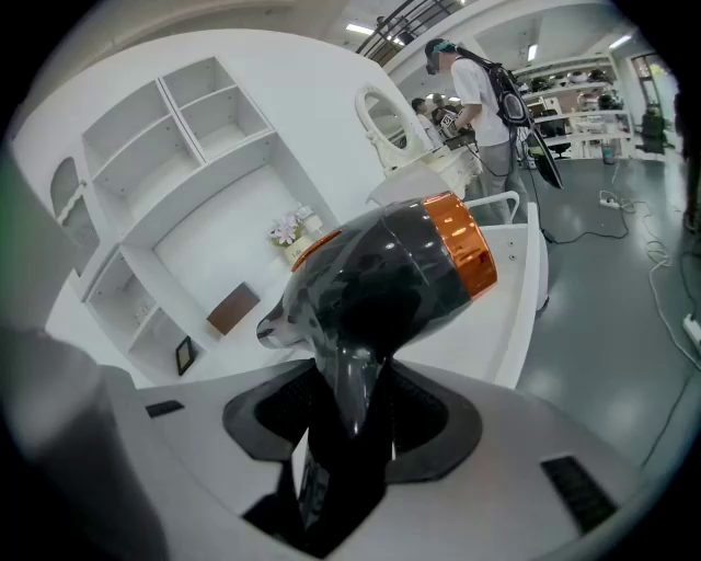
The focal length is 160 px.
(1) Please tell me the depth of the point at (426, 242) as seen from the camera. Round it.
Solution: Maybe 7 centimeters.
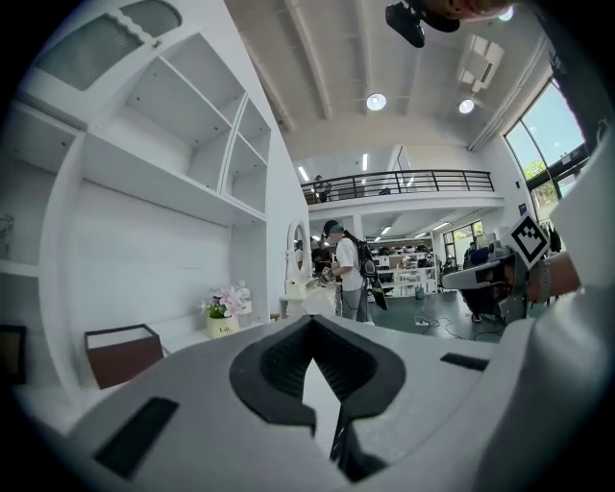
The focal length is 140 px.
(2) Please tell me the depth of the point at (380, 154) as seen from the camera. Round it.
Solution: Maybe 479 centimeters.
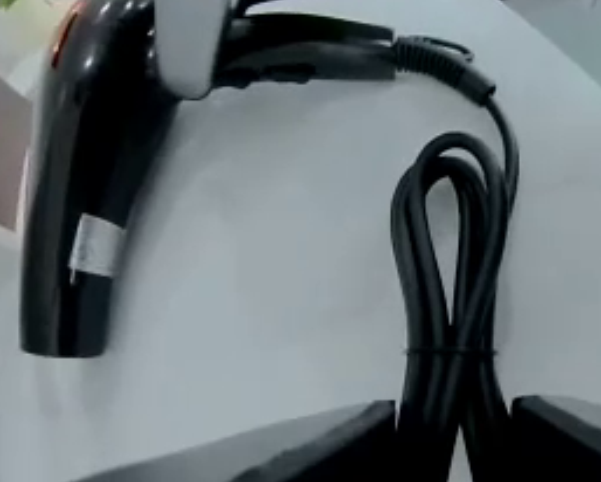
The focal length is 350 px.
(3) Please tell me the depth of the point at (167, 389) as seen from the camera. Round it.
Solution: Maybe 18 centimeters.
